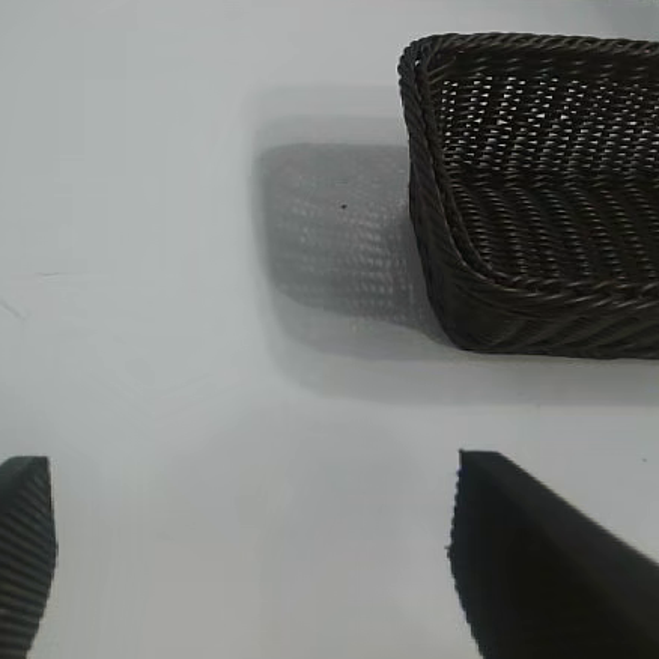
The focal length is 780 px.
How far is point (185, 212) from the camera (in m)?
0.49
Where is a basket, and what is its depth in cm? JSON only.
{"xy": [570, 190], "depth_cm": 51.0}
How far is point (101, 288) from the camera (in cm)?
44.7
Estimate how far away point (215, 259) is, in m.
0.47
